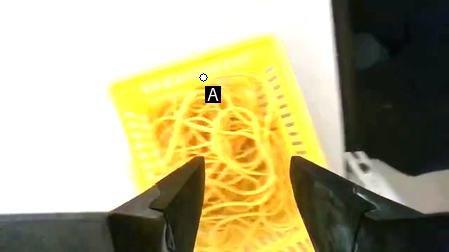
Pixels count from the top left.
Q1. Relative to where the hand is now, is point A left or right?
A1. left

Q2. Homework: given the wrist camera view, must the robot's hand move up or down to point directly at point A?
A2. up

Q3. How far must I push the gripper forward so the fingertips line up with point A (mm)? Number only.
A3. 71

